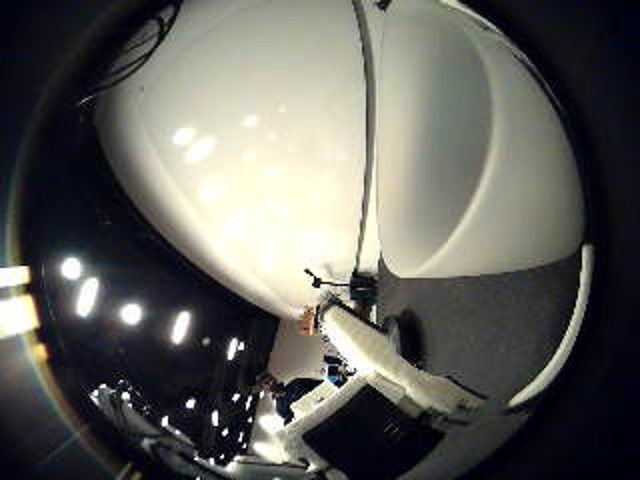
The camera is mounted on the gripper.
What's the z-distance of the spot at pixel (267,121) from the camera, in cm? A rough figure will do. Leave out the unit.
46
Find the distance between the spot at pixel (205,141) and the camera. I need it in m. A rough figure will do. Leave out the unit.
0.55
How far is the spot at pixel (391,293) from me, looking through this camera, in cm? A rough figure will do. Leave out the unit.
57
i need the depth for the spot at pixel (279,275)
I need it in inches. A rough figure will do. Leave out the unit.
64
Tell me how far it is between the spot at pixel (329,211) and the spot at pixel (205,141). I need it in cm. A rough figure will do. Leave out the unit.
73
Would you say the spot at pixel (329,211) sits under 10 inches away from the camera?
No.
